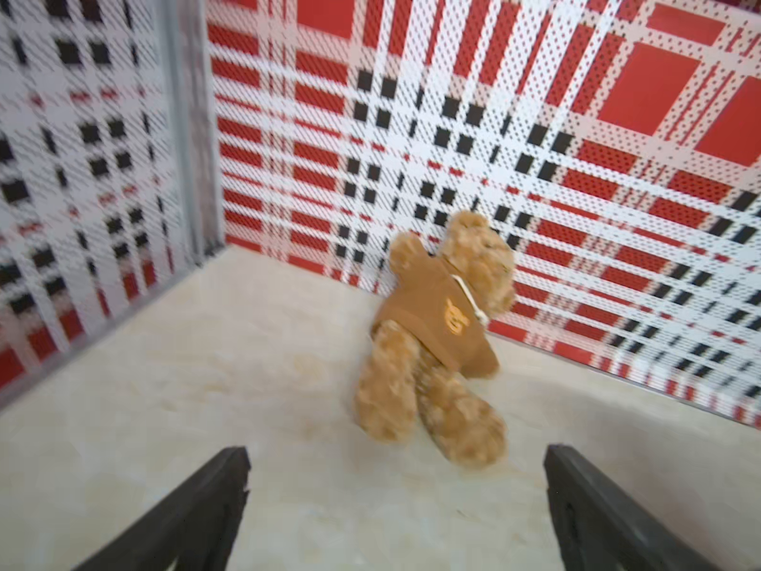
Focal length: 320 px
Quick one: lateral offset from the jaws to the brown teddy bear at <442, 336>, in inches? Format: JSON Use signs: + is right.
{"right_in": 2.3}
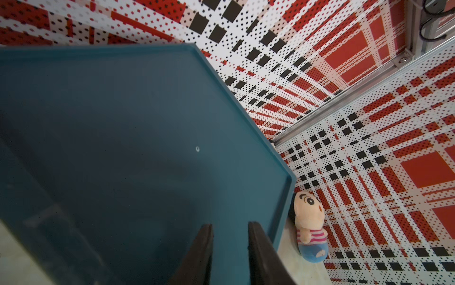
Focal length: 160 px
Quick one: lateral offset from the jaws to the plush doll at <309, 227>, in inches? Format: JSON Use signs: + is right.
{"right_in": 8.9}
